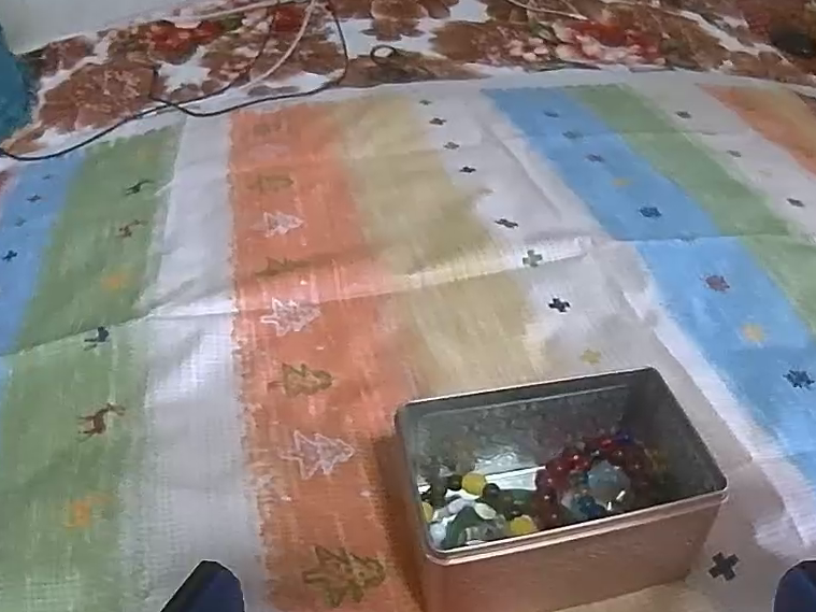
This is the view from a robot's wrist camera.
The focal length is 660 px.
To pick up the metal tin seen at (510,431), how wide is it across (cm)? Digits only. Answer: 14.9
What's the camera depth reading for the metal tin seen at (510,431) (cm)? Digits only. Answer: 34.8
